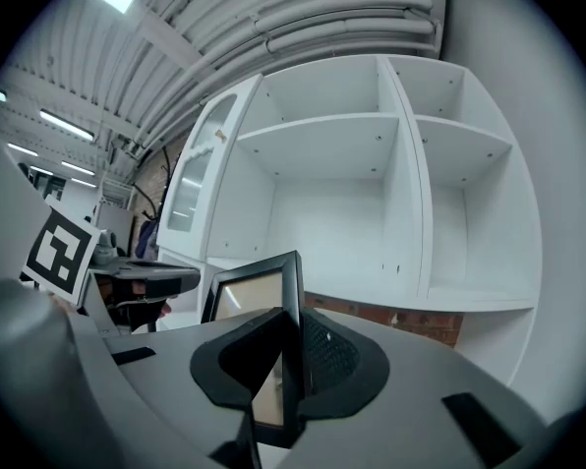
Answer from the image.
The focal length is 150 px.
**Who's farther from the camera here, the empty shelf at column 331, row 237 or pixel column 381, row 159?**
The empty shelf at column 331, row 237.

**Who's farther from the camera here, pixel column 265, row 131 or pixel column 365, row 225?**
Pixel column 365, row 225.

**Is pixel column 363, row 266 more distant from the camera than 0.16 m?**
Yes.

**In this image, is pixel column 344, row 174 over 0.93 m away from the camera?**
No.

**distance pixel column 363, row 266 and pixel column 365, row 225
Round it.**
Around 0.12 m.

